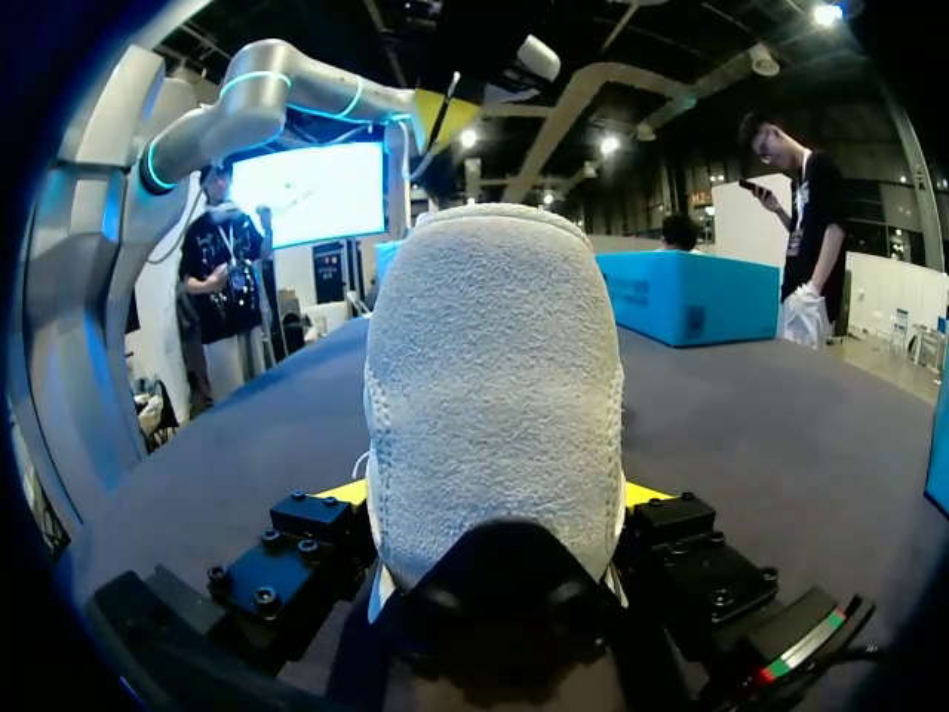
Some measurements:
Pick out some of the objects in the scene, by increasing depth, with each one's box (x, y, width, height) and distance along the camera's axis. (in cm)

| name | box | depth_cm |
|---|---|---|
| blue box | [596, 251, 184, 96] | 38.8 |
| large display screen | [231, 142, 153, 107] | 145.8 |
| blue box | [375, 240, 27, 46] | 294.2 |

